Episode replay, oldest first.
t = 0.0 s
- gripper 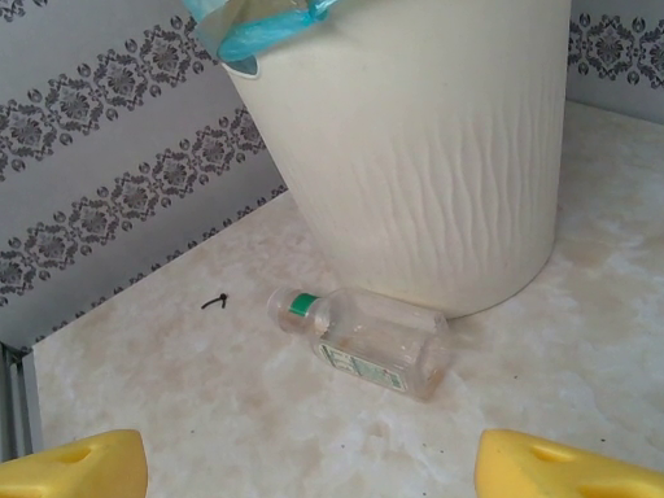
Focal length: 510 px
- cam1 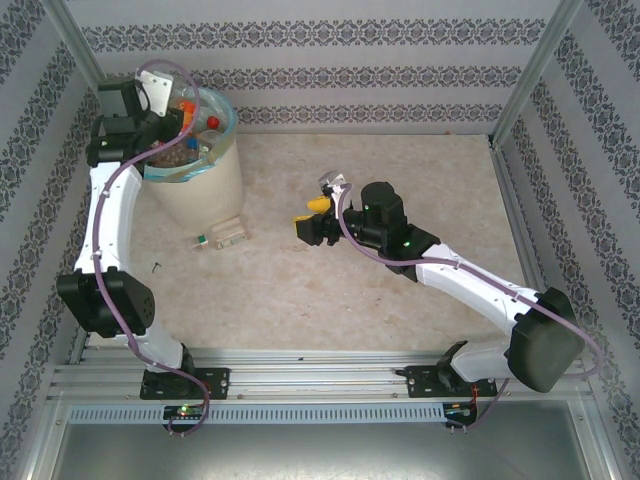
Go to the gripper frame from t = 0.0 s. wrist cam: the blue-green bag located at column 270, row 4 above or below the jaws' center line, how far Offset is 7.8 cm up.
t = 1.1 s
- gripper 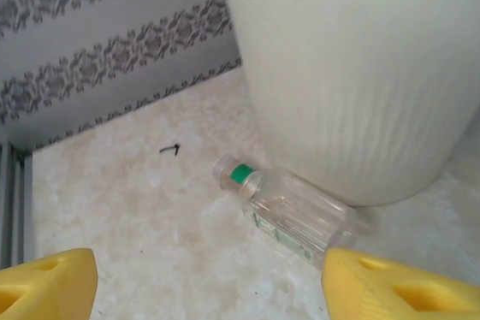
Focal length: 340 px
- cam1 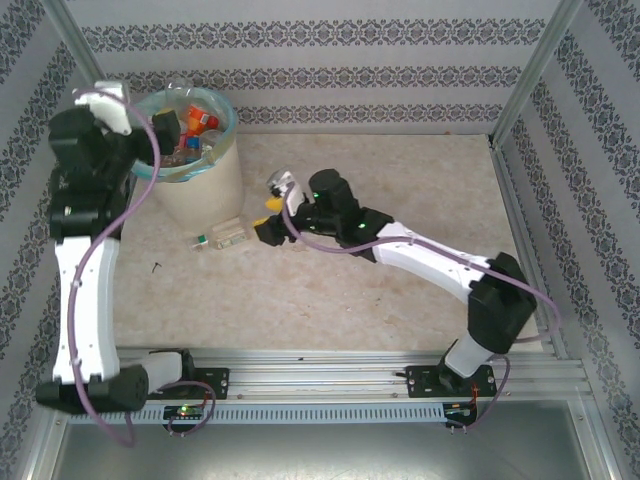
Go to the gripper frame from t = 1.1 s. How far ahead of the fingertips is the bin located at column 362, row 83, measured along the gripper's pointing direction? 16.3 cm forward.
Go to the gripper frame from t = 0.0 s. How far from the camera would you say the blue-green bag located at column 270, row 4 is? Maybe 26.4 cm.
